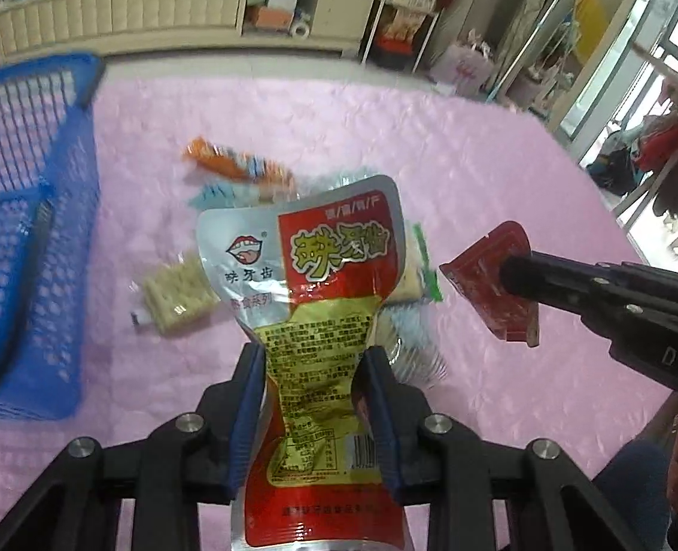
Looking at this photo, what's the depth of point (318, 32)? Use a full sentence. The estimated depth of point (318, 32) from the camera is 143.8 centimetres.
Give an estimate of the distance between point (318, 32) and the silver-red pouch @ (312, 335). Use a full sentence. The estimated distance from the silver-red pouch @ (312, 335) to point (318, 32) is 174.5 centimetres.
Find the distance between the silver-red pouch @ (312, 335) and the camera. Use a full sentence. The photo places the silver-red pouch @ (312, 335) at a depth of 12.4 centimetres.
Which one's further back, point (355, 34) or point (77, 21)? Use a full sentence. Of the two, point (355, 34) and point (77, 21), the farther is point (355, 34).
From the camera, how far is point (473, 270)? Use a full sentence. The photo places point (473, 270) at a depth of 17.9 centimetres.
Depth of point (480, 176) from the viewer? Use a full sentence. The range from the camera to point (480, 176) is 45.9 centimetres.
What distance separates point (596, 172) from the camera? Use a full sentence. The range from the camera to point (596, 172) is 163.6 centimetres.
